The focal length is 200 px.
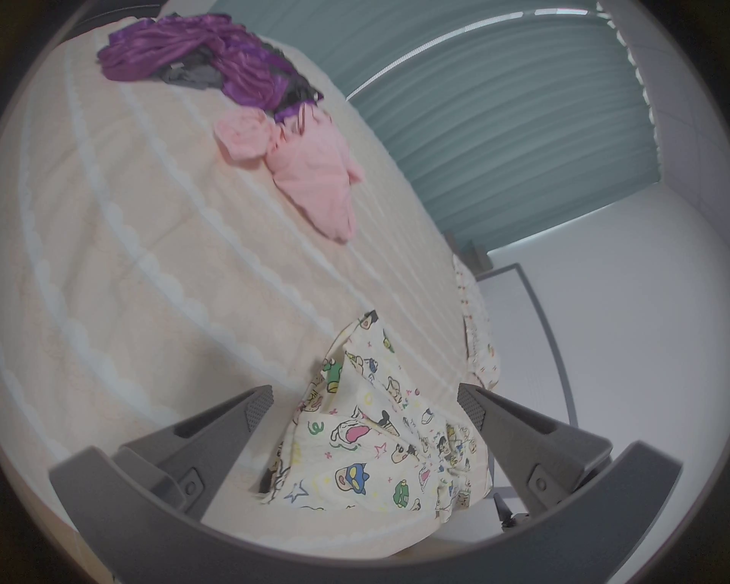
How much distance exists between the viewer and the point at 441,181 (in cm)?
128.1

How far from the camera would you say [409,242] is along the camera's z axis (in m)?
0.607

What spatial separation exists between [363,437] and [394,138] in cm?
154.9

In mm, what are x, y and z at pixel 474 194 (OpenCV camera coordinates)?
(846, -748, 1290)

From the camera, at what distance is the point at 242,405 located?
0.212ft

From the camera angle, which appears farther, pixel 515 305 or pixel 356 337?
pixel 515 305

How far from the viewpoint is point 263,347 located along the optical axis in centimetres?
16.3

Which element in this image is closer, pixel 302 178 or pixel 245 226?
pixel 245 226

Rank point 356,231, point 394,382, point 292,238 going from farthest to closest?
1. point 356,231
2. point 394,382
3. point 292,238

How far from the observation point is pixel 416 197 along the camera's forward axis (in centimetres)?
107.8

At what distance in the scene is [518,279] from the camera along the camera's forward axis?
1212mm

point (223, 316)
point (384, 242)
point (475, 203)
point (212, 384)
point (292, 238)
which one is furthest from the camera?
point (475, 203)

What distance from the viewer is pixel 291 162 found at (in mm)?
218

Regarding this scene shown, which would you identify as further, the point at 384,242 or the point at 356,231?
the point at 384,242

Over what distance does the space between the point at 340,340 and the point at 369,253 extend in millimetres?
195

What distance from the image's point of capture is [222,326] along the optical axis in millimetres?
141

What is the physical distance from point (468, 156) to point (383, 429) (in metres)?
1.594

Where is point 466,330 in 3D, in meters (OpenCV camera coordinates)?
(0.467, 0.177, 0.823)

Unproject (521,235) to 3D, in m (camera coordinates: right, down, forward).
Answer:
(1.376, -0.493, 1.401)

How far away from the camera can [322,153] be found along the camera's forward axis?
0.750 feet

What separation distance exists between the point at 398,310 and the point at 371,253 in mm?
123

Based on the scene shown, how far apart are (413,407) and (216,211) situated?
381 millimetres

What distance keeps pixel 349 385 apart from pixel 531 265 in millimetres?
1690
